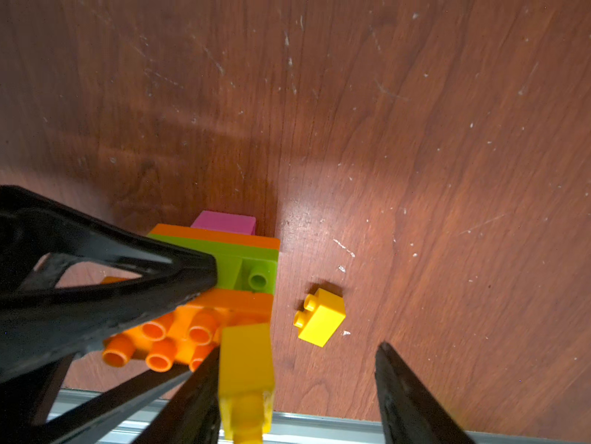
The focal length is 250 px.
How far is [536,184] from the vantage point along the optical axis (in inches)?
5.10

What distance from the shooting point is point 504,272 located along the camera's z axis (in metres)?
0.155

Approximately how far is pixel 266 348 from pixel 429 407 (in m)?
0.047

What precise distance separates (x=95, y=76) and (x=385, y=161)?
0.139 m

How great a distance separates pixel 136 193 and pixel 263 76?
88mm

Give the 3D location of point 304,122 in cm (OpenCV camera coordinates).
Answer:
(0.4, -4.4, 11.8)

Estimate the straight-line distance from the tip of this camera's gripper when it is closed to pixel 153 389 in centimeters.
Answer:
6.4

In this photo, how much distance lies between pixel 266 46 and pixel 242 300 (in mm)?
99

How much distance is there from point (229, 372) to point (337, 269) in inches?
3.79

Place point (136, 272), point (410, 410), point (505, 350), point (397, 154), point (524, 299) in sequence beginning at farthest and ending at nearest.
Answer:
point (505, 350)
point (524, 299)
point (397, 154)
point (136, 272)
point (410, 410)

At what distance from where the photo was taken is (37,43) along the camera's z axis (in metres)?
0.107

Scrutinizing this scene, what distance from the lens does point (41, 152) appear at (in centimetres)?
12.7

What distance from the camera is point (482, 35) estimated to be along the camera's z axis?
0.102 metres

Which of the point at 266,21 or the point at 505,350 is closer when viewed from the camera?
the point at 266,21

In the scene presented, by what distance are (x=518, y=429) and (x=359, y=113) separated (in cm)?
33.5

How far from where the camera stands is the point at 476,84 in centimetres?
11.0

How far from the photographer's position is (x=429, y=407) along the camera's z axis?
0.210ft

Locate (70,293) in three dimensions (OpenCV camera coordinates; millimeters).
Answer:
(-65, 20, 75)

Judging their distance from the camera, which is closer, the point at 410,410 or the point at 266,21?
the point at 410,410

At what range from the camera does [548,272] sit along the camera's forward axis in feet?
0.507

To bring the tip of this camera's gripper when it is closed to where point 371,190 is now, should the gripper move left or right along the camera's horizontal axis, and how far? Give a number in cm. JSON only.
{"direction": "right", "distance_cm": 3.8}

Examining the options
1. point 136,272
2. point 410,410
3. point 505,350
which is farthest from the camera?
point 505,350

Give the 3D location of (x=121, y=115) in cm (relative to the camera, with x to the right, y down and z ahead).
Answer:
(-8.2, -4.7, 11.9)

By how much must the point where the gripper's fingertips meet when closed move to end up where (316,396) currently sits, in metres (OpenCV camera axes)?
(0.015, 0.092, 0.123)

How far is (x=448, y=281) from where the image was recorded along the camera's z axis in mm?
159

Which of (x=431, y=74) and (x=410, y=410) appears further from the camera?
(x=431, y=74)

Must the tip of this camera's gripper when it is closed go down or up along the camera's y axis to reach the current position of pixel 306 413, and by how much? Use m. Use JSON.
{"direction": "down", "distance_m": 0.115}
